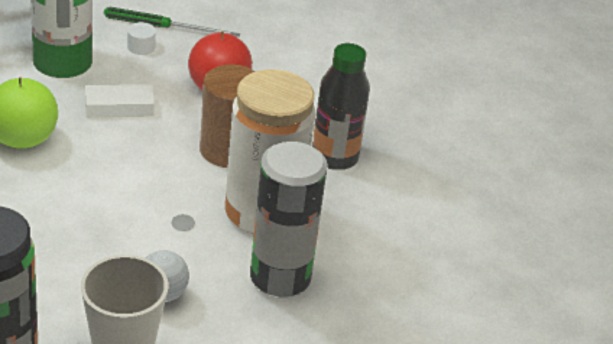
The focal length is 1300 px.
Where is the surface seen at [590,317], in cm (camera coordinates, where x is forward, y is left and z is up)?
(112.7, -24.5, -12.5)

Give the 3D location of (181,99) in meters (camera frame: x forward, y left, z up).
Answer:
(1.304, 0.125, 0.073)

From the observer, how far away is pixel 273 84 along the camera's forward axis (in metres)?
1.10

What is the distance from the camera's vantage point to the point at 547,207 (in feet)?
4.04

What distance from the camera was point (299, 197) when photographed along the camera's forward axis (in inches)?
40.57

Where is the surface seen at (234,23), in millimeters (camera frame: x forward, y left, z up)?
(1416, 78, 162)

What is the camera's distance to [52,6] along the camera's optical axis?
1.25 metres

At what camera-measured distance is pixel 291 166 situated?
103.1cm

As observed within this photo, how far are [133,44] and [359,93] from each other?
0.28 meters

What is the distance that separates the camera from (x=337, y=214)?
47.06 inches

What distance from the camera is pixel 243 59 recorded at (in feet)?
4.21

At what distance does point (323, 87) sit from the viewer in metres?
1.20

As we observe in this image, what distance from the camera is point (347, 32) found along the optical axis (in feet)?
4.68
